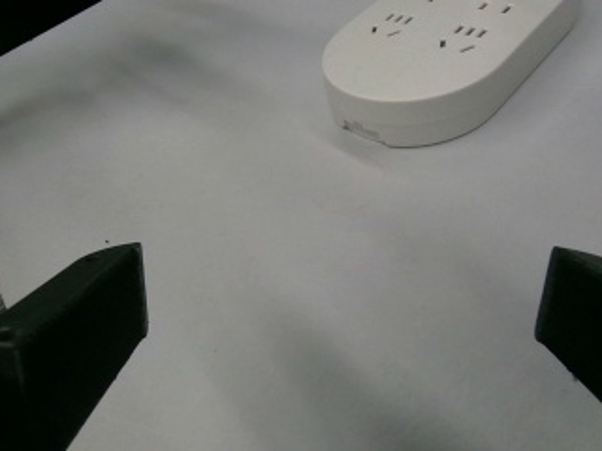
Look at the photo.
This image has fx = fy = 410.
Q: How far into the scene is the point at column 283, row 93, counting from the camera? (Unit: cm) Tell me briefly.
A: Depth: 27.4 cm.
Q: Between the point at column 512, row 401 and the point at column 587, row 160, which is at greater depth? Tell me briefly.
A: My answer is the point at column 587, row 160.
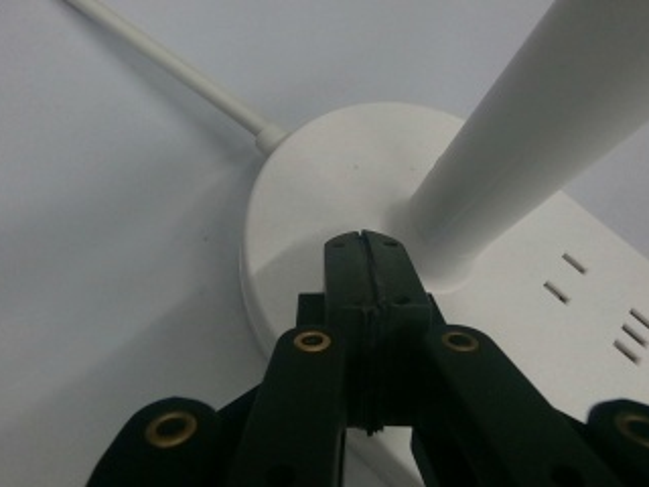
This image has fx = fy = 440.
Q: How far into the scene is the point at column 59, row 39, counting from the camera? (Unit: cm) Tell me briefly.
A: Depth: 16.5 cm.
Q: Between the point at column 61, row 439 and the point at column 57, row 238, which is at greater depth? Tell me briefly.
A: My answer is the point at column 57, row 238.
